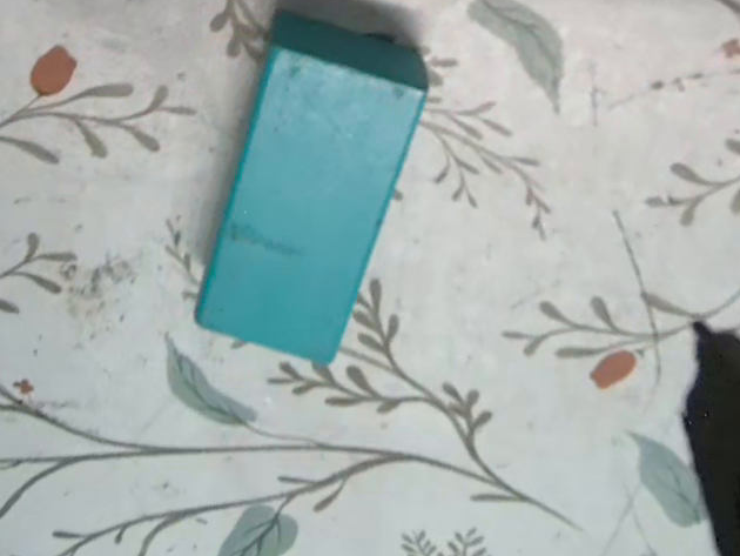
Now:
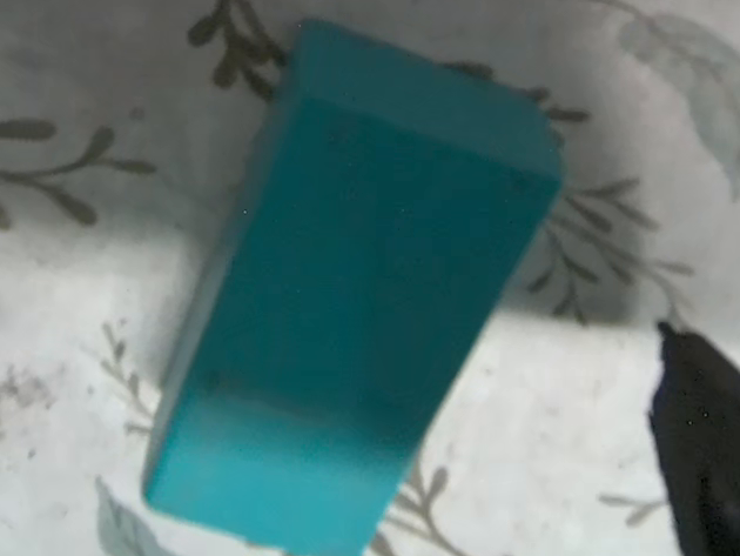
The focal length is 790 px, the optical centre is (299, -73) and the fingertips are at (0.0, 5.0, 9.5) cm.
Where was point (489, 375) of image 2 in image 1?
[416, 244]
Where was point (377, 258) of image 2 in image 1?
[325, 147]
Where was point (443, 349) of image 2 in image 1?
[372, 206]
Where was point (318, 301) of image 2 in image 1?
[292, 177]
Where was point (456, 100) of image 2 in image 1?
[371, 54]
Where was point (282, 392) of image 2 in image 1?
[274, 239]
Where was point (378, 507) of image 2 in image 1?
[343, 317]
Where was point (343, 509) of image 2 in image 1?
[320, 320]
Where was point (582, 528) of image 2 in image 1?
[494, 358]
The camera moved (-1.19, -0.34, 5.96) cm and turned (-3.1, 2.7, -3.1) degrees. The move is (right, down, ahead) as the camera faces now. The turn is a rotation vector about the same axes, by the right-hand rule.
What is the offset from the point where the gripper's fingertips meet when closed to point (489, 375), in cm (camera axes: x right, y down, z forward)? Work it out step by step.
In image 1: (416, 244)
Lens distortion: small
Without the rotation = (416, 244) rotated by (3.1, -2.7, 3.1) degrees = (361, 199)
Parallax in y = 199 - 375 = -176 px
Pixels from centre = 199 - (-73) = 272 px
Depth = (focal length * move down - pixels from centre * move ahead) / parallax = (790 * (-0.34) - 272 * 5.96) / (-176) = (-268.6 - 1621.12) / (-176) = -1889.72 / (-176) = 10.7 cm
Right of the camera ≈ 2.6 cm
Down from the camera ≈ 5.7 cm
From the fingertips = (right, down, depth) - fingertips = (2.6, 5.7, 10.7) - (0.0, 5.0, 9.5) = (2.6, 0.7, 1.2) cm
Between the fingers? maybe
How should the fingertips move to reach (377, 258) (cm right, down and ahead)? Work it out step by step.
In image 1: (325, 147)
Lens distortion: small
Without the rotation = (325, 147) rotated by (3.1, -2.7, 3.1) degrees = (277, 102)
Parallax in y = 102 - 258 = -156 px
Pixels from centre = 102 - (-73) = 175 px
Depth = (focal length * move down - pixels from centre * move ahead) / parallax = (790 * (-0.34) - 175 * 5.96) / (-156) = (-268.6 - 1043) / (-156) = -1311.6 / (-156) = 8.4 cm
Right of the camera ≈ 0.8 cm
Down from the camera ≈ 3.3 cm
From the fingertips = (right, down, depth) - fingertips = (0.8, 3.3, 8.4) - (0.0, 5.0, 9.5) = (0.8, -1.7, -1.1) cm
Between the fingers? no
